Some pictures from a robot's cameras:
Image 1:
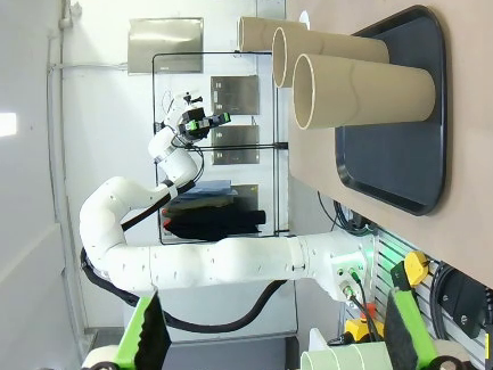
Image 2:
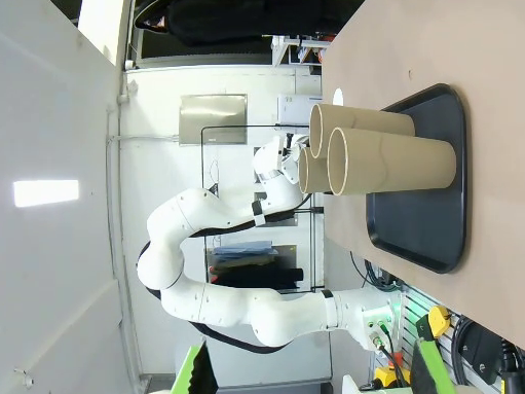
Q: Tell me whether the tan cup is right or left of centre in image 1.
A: right
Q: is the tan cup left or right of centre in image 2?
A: right
